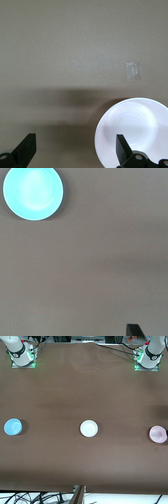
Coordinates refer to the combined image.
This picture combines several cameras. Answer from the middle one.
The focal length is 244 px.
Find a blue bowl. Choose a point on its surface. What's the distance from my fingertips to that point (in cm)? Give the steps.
Where the fingertips would meet: pixel (57, 329), depth ~ 16.4 cm
Blue bowl: pixel (34, 190), depth ~ 52.4 cm
Ahead = object depth - fingertip depth = 52.4 - 16.4 = 36.0 cm
Right of the fingertips ~ -7.3 cm
Down from the fingertips ~ -17.0 cm
Distance = sqrt(ahead**2 + right**2 + down**2) = sqrt(36.0**2 + (-7.3)**2 + (-17.0)**2) = 40.5 cm
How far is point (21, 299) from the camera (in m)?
0.603
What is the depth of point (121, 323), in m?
0.634
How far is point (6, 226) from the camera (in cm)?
54.9
